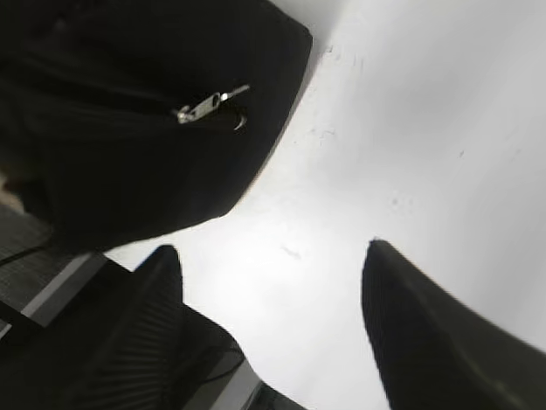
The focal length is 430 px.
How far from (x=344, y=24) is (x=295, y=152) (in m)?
0.088

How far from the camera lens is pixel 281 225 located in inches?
11.96

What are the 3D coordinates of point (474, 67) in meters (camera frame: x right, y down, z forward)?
(0.122, -0.083, 0.257)

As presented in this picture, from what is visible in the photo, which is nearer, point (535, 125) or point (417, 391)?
point (417, 391)

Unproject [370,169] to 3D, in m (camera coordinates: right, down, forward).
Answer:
(0.065, -0.024, 0.281)

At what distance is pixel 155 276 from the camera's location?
0.098m

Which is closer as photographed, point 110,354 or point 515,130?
point 110,354

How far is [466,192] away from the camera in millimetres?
268

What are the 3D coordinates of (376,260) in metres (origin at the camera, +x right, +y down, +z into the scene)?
(0.026, 0.014, 0.106)

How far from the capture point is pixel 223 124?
0.711 ft

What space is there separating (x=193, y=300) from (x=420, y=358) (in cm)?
26.9

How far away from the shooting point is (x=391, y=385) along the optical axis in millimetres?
101

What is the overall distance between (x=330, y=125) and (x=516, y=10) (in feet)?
0.412

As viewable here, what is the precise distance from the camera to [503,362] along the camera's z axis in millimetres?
67

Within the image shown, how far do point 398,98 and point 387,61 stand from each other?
2.4cm

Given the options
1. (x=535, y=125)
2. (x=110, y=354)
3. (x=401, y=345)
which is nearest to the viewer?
(x=110, y=354)

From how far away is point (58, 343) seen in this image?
0.247 ft

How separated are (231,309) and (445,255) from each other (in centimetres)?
15.7

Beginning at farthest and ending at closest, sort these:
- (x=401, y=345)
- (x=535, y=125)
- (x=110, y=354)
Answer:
1. (x=535, y=125)
2. (x=401, y=345)
3. (x=110, y=354)

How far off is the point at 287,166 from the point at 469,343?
0.230 meters

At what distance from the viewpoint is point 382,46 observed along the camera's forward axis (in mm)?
268

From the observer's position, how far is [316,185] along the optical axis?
0.293 m

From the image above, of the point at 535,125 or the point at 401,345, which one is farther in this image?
the point at 535,125
